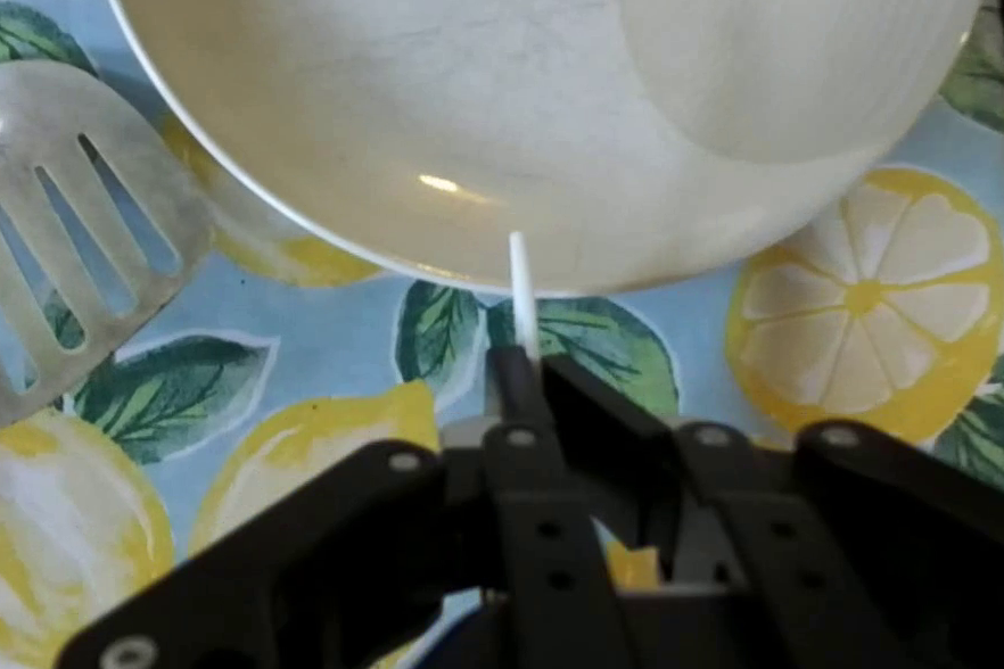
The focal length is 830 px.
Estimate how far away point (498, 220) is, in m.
0.208
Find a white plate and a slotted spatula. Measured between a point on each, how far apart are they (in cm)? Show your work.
White plate: at (608, 69), depth ≈ 21.8 cm
Slotted spatula: at (21, 121), depth ≈ 21.1 cm
Offset across the image ≈ 15.1 cm
Depth offset = 21.8 − 21.1 = 0.7 cm
Total distance = √(offset across the image² + depth offset²) = √(15.1² + 0.7²) = 15.1 cm
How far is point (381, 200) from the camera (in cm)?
20.4
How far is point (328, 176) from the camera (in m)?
0.202
